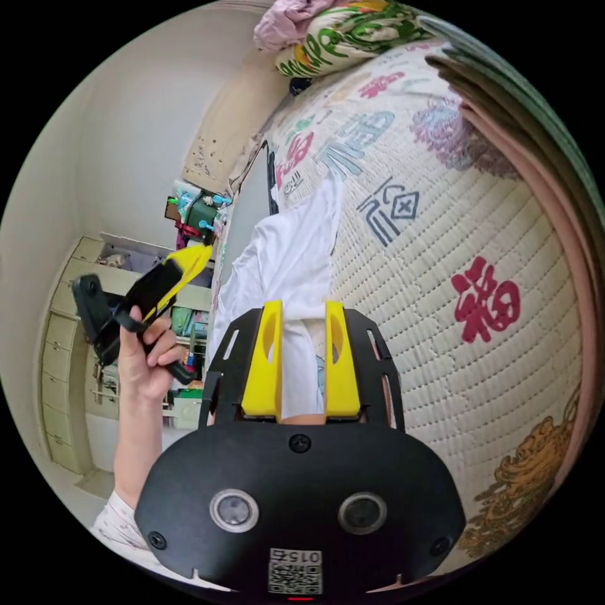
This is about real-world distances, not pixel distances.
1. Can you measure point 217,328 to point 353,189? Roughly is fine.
60 cm
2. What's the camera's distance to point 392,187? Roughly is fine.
15 cm
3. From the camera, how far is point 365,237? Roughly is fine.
18 cm
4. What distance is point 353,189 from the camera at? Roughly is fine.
20 cm
